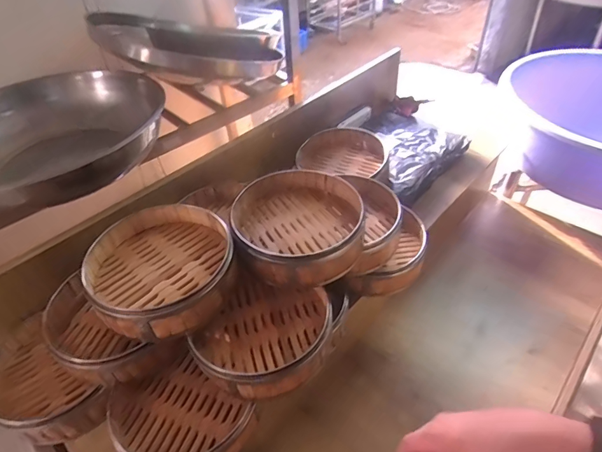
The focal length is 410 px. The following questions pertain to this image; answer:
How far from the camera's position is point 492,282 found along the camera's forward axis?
1.054 meters

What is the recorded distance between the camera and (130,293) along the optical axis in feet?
1.913

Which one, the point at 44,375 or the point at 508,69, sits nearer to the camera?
the point at 44,375

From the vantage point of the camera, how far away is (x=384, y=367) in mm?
894

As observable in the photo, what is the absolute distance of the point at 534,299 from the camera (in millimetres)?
1004

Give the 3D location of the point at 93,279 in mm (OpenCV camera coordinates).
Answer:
(-309, 79, 604)

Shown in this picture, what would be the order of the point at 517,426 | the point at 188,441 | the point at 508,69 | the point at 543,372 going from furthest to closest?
1. the point at 508,69
2. the point at 543,372
3. the point at 188,441
4. the point at 517,426

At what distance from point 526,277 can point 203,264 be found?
86.6 centimetres

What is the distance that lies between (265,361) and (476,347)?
0.586 meters

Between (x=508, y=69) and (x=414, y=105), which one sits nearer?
(x=414, y=105)

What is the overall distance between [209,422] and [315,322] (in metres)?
0.208

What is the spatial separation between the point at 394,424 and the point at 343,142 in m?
0.651

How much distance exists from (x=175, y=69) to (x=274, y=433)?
2.698 feet

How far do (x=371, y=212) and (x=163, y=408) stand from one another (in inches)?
19.59

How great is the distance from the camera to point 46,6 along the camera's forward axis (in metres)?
1.036

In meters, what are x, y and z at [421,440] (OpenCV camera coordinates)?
(0.139, 0.246, 0.468)

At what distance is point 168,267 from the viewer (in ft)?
2.036

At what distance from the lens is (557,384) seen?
0.825 meters

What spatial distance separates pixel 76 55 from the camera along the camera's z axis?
1116 millimetres

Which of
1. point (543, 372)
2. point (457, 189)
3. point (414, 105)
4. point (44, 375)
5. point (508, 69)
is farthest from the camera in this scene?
point (508, 69)

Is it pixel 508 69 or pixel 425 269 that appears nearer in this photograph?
pixel 425 269

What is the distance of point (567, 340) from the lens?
3.023ft

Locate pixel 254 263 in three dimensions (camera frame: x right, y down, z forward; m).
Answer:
(-0.069, 0.055, 0.604)
